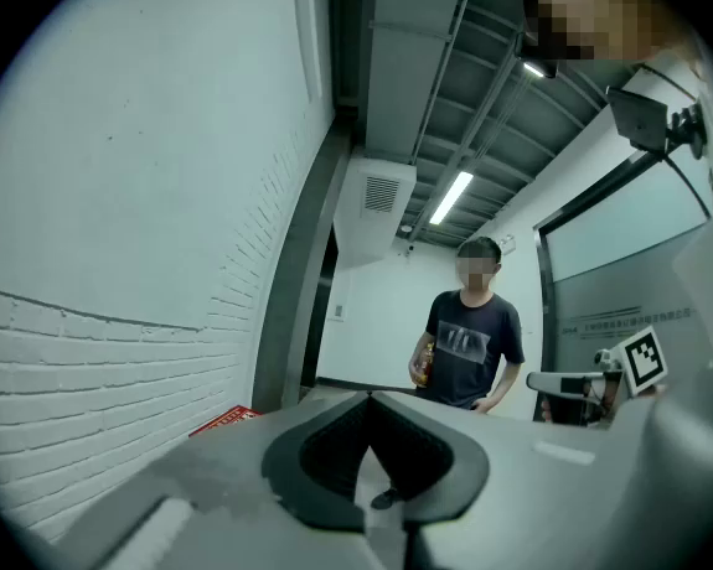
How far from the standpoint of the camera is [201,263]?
58.1 cm

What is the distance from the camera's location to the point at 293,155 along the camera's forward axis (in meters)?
1.101

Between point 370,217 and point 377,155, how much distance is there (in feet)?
2.821

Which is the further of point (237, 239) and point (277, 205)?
point (277, 205)

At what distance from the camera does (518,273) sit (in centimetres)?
199.9

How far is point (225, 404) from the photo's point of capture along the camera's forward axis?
0.736 m

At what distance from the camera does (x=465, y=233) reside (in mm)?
3393

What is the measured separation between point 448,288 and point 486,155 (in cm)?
261.0

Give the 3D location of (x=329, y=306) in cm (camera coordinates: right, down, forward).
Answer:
(-50.5, 40.0, 341.9)

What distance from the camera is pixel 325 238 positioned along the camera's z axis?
1537 mm

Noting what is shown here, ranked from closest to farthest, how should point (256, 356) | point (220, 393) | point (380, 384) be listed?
point (220, 393) → point (256, 356) → point (380, 384)

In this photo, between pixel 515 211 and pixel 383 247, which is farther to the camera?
pixel 383 247

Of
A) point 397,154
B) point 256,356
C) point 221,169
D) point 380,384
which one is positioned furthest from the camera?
point 380,384

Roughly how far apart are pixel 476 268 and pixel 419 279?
3.064 m

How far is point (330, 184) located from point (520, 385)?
282.3cm

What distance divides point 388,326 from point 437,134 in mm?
3076

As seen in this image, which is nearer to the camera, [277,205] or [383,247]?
[277,205]

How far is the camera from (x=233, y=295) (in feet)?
2.640

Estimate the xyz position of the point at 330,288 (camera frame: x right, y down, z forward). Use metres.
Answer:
(-0.462, 0.054, 3.297)

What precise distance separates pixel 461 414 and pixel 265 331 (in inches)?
46.18

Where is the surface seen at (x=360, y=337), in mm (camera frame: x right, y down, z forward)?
(67, 969, 3346)

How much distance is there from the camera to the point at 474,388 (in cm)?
74.0

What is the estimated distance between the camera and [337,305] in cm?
344.0
